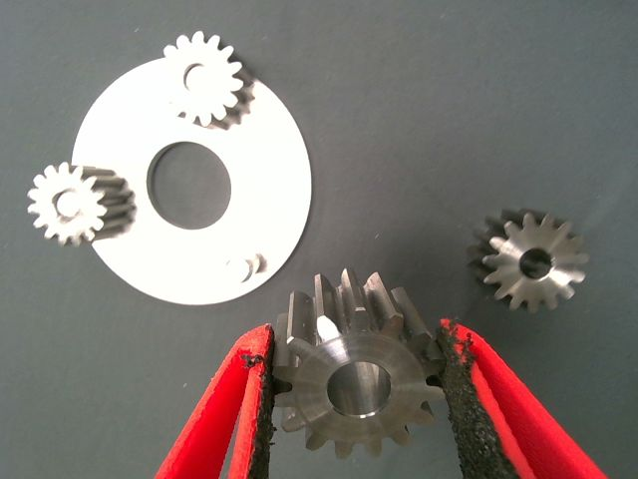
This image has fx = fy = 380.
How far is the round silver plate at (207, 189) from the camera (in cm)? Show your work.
Real size ~ 13.7 cm
Edge pixels: (72, 158), (307, 213)
Size in the image = sqrt((307 - 72)**2 + (213 - 158)**2) = 241 px
Distance from the camera = focal length * real size / size in the image = 380 * 13.7 / 241 = 21.6 cm
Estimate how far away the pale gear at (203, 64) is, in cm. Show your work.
Real size ~ 4.5 cm
Edge pixels: (199, 31), (212, 123)
Size in the image = sqrt((212 - 199)**2 + (123 - 31)**2) = 93 px
Distance from the camera = focal length * real size / size in the image = 380 * 4.5 / 93 = 18.4 cm
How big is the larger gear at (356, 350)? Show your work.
Real size ~ 4.2 cm
Edge pixels: (351, 271), (362, 443)
Size in the image = sqrt((362 - 351)**2 + (443 - 271)**2) = 172 px
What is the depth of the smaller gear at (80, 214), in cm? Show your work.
Real size ~ 3.9 cm
Edge pixels: (80, 167), (80, 242)
Size in the image = 242 - 167 = 75 px
Distance from the camera = focal length * real size / size in the image = 380 * 3.9 / 75 = 19.8 cm
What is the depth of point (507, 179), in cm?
21.6
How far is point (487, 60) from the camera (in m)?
0.209
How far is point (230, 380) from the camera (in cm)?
7.7
